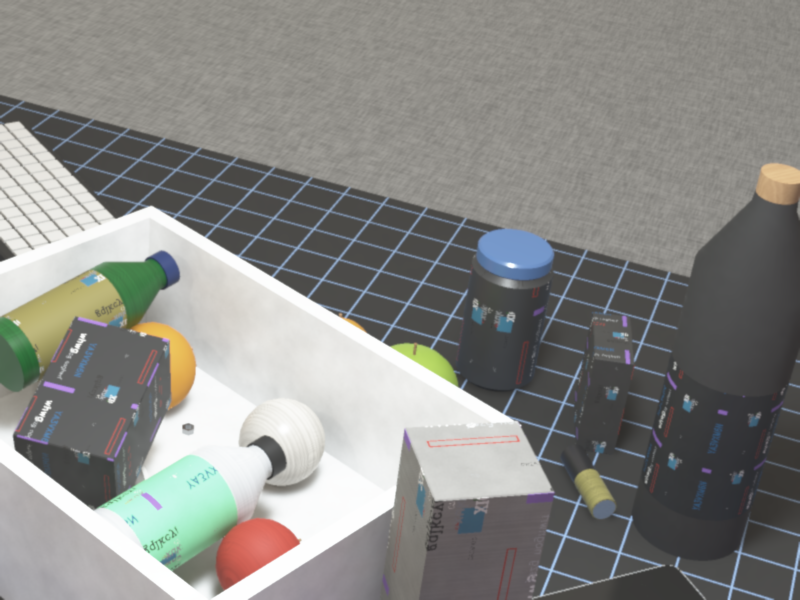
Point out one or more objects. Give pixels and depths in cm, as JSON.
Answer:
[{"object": "box", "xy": [97, 410], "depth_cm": 106.7}]

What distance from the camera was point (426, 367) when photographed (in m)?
1.227

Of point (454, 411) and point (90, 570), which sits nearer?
point (90, 570)

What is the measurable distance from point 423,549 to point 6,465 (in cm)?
28.0

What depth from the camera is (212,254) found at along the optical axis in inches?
49.04

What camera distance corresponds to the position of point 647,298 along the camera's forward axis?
1.505 m

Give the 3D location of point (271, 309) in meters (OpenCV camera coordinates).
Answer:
(-0.102, 0.008, 1.218)

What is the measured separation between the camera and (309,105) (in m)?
3.309

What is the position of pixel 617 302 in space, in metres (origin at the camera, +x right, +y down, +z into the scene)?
(0.211, 0.002, 1.491)

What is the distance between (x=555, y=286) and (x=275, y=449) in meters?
0.480

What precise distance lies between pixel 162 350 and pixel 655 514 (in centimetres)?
39.4

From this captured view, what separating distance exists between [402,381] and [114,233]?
11.37 inches

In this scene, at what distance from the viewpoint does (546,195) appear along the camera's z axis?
307.7cm

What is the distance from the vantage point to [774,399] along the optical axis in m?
1.108

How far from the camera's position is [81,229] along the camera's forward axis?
146.4 cm

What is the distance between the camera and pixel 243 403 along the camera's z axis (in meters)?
1.276

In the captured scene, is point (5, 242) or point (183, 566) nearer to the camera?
point (183, 566)

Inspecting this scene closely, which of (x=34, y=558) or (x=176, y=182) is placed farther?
(x=176, y=182)
